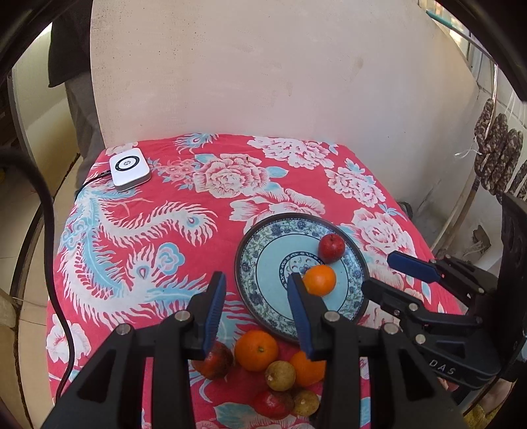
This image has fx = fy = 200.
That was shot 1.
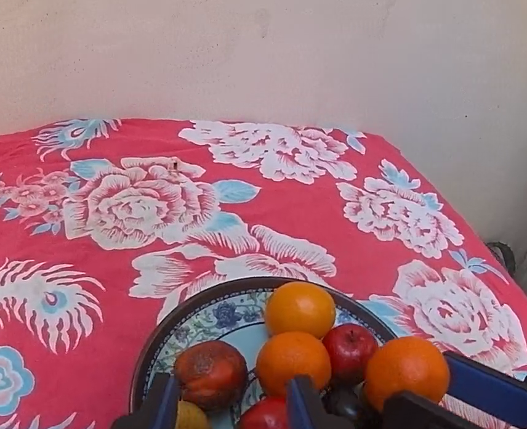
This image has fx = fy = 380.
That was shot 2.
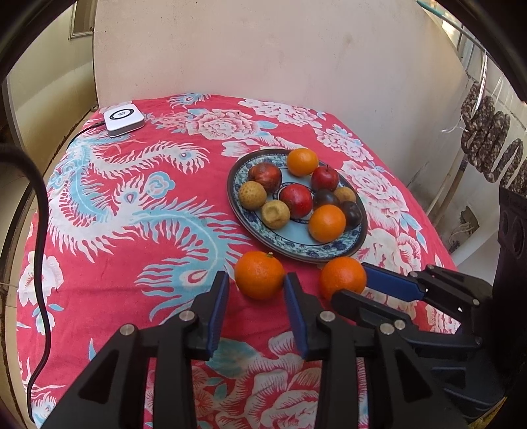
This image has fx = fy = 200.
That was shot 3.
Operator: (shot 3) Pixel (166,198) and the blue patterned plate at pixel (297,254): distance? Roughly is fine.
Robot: 5 in.
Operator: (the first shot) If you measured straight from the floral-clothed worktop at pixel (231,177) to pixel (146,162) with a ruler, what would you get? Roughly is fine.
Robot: 6 in.
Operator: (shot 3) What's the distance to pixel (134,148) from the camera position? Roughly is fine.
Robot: 8 in.
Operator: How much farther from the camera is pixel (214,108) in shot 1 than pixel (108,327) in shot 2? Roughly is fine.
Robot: 6 in.
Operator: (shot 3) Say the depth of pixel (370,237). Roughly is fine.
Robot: 8 in.
